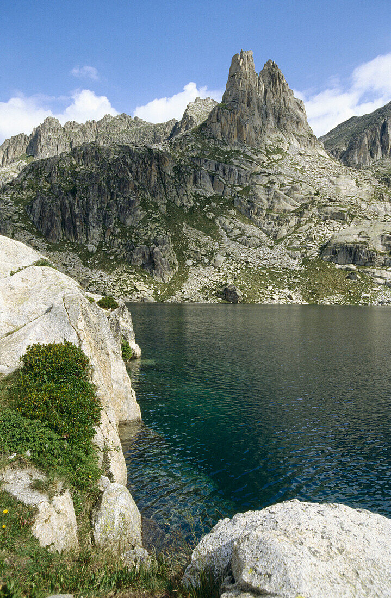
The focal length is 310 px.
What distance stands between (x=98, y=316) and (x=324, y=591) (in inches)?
806

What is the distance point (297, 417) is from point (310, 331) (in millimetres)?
46205

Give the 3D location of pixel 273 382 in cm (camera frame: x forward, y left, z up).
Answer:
(3638, -903, -970)

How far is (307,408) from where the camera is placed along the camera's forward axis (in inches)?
1146

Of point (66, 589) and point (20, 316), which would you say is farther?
point (20, 316)

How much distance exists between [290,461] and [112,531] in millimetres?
13060

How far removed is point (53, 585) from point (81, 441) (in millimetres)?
6727

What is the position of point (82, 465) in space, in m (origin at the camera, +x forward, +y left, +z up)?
(12.78, 4.59, -6.78)

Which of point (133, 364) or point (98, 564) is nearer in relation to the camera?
point (98, 564)

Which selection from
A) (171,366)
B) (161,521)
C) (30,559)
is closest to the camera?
(30,559)

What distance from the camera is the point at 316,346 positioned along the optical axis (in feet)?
183

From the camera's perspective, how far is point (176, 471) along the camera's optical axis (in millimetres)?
19047

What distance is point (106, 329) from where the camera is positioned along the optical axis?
2483 centimetres

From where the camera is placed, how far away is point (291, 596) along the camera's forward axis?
581 centimetres

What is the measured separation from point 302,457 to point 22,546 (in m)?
17.6

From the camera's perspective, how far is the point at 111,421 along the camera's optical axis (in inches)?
696

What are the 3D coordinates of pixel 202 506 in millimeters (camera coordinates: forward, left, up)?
(15766, -329, -10445)

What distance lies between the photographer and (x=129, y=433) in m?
24.3

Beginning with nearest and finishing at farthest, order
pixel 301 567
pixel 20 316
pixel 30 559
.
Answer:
pixel 301 567 < pixel 30 559 < pixel 20 316

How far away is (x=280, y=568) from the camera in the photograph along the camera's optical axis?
6.31 meters

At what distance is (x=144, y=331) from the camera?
2734 inches

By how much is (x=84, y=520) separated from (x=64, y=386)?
18.8 ft

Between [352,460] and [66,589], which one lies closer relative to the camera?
[66,589]
